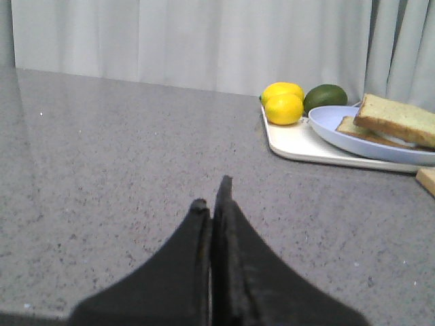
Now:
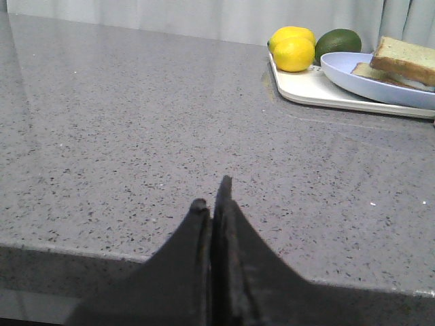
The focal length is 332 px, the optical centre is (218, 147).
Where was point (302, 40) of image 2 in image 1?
[290, 96]
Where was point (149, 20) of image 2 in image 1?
[149, 74]
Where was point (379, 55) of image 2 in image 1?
[361, 114]
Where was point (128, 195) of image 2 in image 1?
[129, 260]
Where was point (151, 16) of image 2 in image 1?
[151, 71]
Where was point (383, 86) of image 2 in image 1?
[365, 144]
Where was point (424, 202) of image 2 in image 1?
[404, 262]
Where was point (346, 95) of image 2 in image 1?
[333, 150]
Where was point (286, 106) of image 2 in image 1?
[277, 162]
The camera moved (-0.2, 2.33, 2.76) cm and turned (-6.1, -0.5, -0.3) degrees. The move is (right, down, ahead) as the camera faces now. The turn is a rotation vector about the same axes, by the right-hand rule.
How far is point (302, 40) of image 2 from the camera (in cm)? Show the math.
In image 1: (290, 96)
Lens distortion: small
With the camera's turn undone = (290, 96) rotated by (6.1, 0.5, 0.3) degrees = (295, 59)
Disparity in y = 59 - 40 = 19 px
Pixels from centre = 59 - 147 = -88 px
Depth = (focal length · move down - pixels from centre · move ahead) / disparity = (332 · 2.33 - (-88) · 2.76) / 19 = (773.56 - (-242.88)) / 19 = 1016.44 / 19 = 53.5 cm
